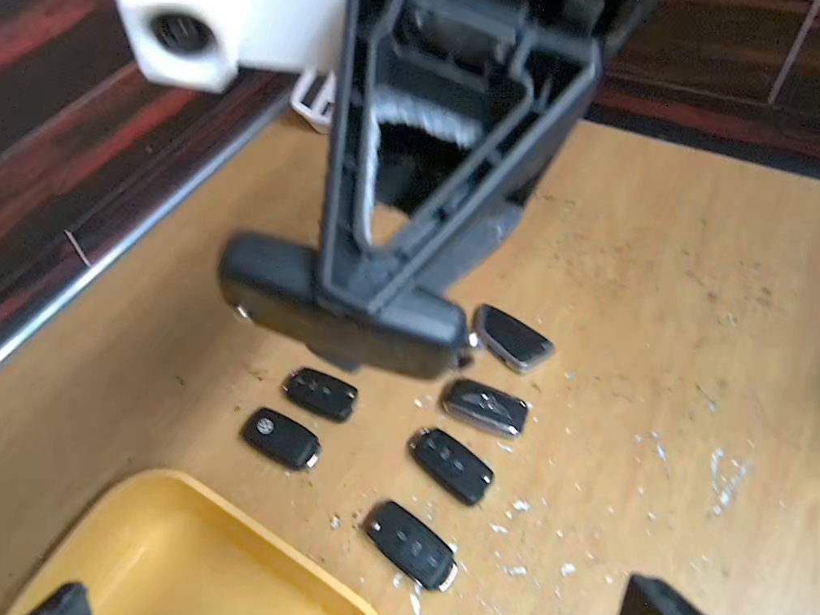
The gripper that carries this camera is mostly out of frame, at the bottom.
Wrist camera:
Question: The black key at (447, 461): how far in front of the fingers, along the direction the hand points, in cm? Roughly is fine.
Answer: Around 27 cm forward.

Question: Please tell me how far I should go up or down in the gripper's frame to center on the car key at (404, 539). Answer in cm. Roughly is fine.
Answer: Move 24 cm down.

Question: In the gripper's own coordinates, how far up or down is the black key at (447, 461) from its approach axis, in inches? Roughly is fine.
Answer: It's 8 in down.

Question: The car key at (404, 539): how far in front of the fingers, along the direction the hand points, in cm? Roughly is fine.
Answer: Around 22 cm forward.

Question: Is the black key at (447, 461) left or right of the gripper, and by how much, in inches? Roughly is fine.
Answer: 3 in right, roughly.

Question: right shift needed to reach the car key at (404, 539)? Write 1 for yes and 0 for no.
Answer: 1

